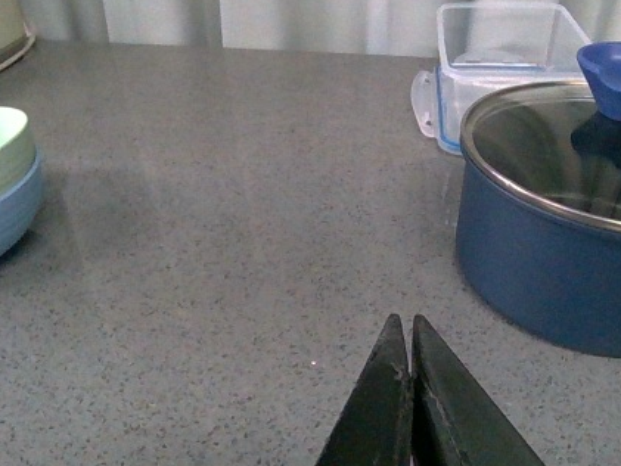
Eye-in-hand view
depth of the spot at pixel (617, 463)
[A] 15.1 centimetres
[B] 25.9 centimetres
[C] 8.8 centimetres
B
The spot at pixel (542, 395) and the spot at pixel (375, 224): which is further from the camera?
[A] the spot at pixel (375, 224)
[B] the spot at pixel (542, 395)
A
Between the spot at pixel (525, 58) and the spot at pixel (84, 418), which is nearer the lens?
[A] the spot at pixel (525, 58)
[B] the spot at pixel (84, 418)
B
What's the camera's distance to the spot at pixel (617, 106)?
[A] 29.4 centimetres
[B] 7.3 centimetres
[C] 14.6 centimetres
A
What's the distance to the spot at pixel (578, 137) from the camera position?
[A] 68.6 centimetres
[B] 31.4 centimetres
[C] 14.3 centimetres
B
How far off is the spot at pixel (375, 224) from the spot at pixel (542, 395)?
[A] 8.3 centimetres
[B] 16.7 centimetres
B
